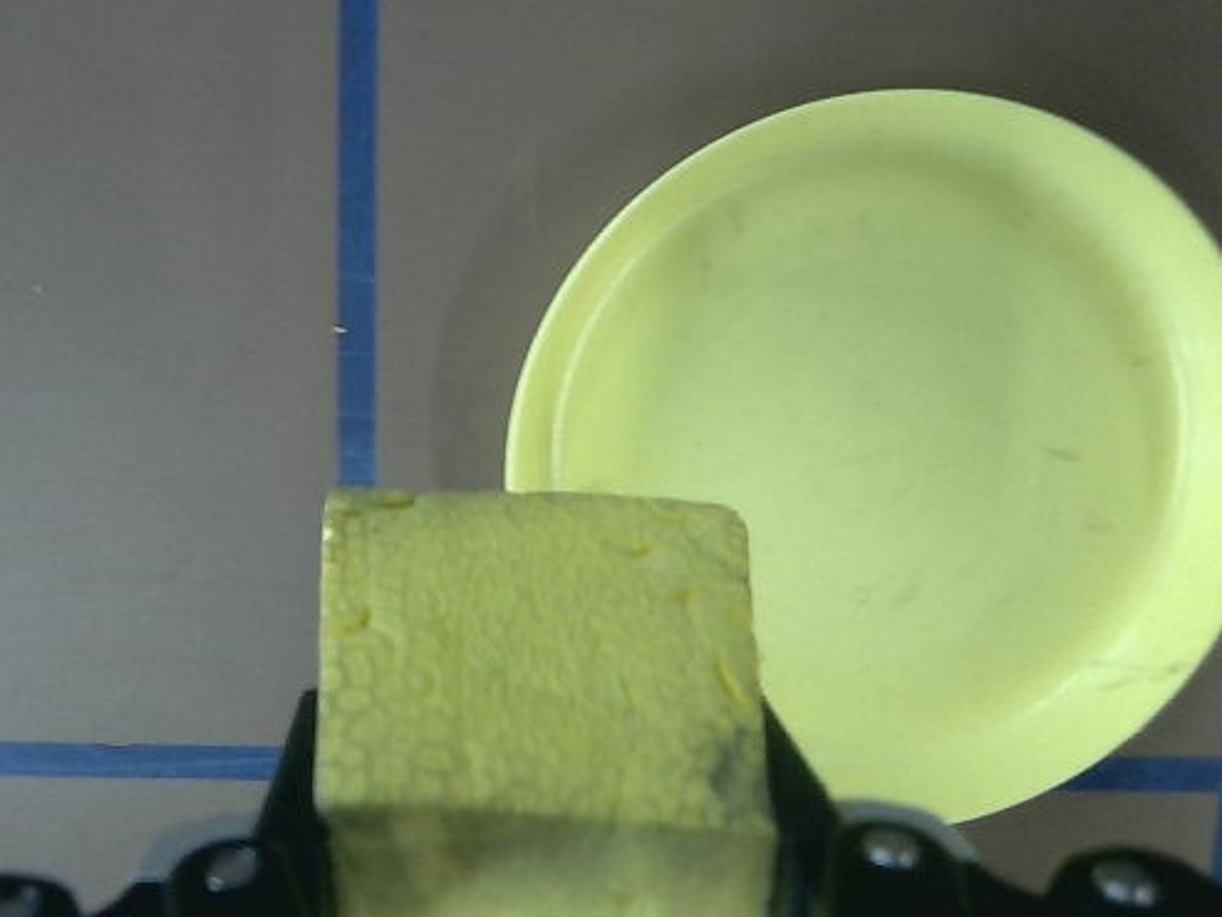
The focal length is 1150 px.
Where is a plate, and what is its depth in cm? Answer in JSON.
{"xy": [881, 447], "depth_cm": 29.5}
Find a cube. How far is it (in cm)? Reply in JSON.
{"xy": [534, 658], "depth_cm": 13.6}
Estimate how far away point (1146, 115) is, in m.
0.285
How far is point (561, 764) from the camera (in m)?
0.126
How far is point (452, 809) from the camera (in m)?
0.122
